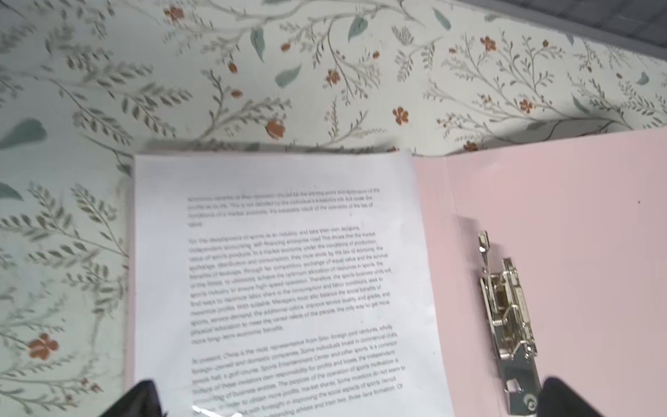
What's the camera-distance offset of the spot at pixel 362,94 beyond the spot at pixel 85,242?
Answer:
8.2cm more distance.
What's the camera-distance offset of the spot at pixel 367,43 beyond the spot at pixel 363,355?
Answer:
7.8cm more distance.
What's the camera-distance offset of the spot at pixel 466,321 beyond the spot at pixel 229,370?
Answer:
4.7cm more distance.
